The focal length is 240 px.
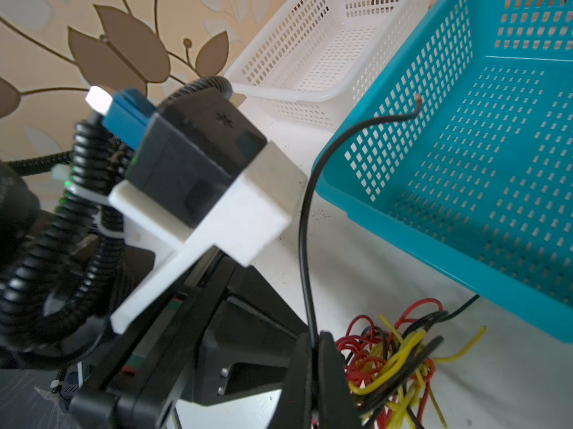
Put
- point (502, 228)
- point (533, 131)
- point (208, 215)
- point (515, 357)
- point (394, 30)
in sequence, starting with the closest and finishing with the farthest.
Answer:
1. point (208, 215)
2. point (515, 357)
3. point (502, 228)
4. point (533, 131)
5. point (394, 30)

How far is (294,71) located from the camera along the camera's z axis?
50.1 cm

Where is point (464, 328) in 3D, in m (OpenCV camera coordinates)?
(0.158, 0.095, 0.201)

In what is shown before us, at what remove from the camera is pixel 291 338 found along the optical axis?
130mm

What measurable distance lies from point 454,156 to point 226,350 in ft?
1.00

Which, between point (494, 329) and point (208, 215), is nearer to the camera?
point (208, 215)

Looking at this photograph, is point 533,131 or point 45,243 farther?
point 533,131

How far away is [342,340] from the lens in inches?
8.75

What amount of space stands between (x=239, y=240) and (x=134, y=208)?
31mm

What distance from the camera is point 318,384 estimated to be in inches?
2.67

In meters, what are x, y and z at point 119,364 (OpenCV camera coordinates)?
(-0.061, 0.052, 0.099)

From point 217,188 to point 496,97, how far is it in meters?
0.38

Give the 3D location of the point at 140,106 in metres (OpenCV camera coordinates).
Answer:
(-0.045, -0.032, 0.082)

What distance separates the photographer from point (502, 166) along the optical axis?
0.788 ft

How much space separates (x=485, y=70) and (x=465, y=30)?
0.201 feet

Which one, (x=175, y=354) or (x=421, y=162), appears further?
(x=421, y=162)

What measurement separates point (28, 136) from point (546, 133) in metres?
0.78

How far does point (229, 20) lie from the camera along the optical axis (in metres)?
0.56

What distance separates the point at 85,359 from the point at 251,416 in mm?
202

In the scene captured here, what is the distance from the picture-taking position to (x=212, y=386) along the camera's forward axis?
0.13 meters

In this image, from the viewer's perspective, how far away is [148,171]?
0.07 meters

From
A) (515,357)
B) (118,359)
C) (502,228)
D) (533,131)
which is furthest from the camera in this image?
(533,131)

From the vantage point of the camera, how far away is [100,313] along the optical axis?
0.12 m
